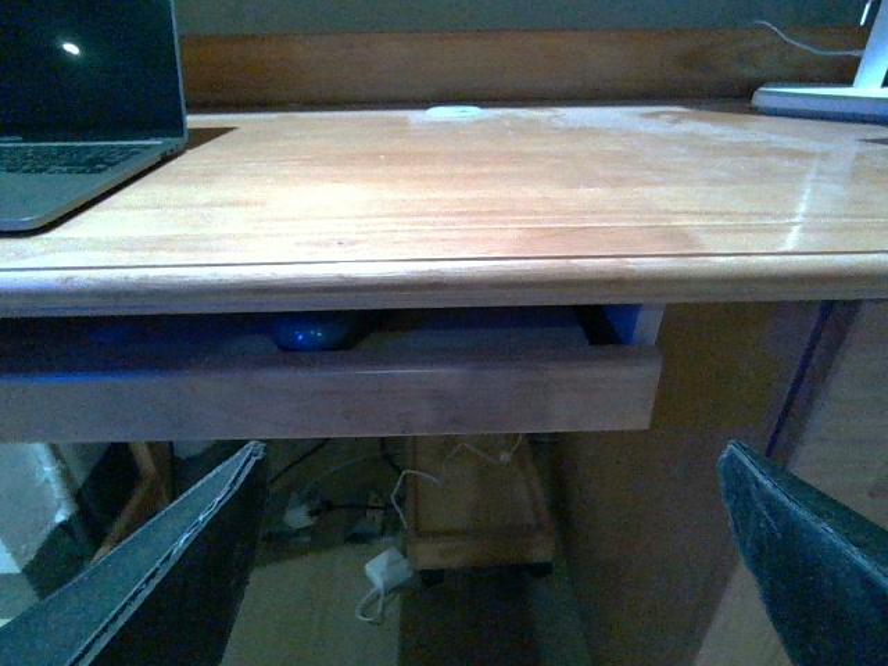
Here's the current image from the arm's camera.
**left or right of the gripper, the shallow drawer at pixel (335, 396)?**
In this image, the shallow drawer at pixel (335, 396) sits on the gripper's left.

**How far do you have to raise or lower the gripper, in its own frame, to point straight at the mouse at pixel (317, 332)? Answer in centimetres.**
The TCP, moving up or down in the gripper's own frame to center on the mouse at pixel (317, 332), needs to go 7.7 cm down.

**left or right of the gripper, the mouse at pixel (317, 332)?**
In this image, the mouse at pixel (317, 332) sits on the gripper's left.

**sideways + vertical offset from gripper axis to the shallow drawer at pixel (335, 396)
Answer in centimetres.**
Aligning the claw with the shallow drawer at pixel (335, 396) in the end effector's frame takes 7.0 cm left and 11.2 cm down.

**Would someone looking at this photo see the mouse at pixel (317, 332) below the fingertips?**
No.

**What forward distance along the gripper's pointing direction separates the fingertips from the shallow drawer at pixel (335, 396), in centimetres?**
Along the gripper's pointing direction, the shallow drawer at pixel (335, 396) lies ahead of the fingertips by 17.5 cm.

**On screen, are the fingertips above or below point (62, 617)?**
In the image, the fingertips are above point (62, 617).

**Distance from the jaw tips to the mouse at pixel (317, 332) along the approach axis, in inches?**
Along where the gripper points, the separation between its tips and the mouse at pixel (317, 332) is 7.3 in.

